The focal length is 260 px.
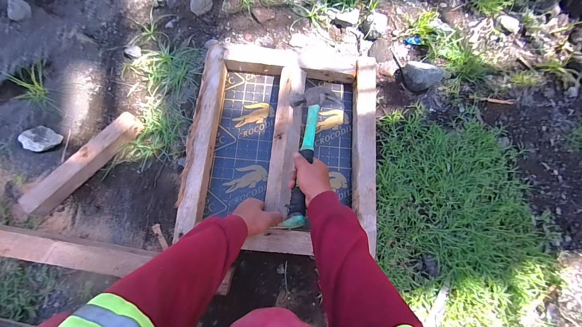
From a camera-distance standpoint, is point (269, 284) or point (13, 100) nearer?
point (269, 284)

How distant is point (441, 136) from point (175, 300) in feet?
2.398

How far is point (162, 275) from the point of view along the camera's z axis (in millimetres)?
283

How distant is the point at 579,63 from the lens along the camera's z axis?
857 mm

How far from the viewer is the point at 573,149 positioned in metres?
0.750

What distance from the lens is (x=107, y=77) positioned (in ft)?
2.521

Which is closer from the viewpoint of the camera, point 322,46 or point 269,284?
point 269,284

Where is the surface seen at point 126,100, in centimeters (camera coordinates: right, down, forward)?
(-46.6, -17.8, 74.5)

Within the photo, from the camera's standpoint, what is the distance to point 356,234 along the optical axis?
0.389 meters

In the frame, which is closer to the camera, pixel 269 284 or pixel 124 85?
pixel 269 284

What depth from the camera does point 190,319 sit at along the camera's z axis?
0.294 meters

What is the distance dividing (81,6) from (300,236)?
36.98 inches

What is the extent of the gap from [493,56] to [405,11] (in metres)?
0.304

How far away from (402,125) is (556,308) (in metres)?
0.612

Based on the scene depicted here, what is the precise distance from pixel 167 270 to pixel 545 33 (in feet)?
4.191

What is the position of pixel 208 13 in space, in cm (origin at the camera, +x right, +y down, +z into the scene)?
(-25.7, -46.8, 82.0)

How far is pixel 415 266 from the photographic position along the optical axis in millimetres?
631

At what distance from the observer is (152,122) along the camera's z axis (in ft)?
2.322

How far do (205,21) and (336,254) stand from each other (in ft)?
2.583

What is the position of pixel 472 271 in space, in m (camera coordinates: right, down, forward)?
(0.436, 0.260, 0.632)

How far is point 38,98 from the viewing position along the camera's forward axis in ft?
2.267
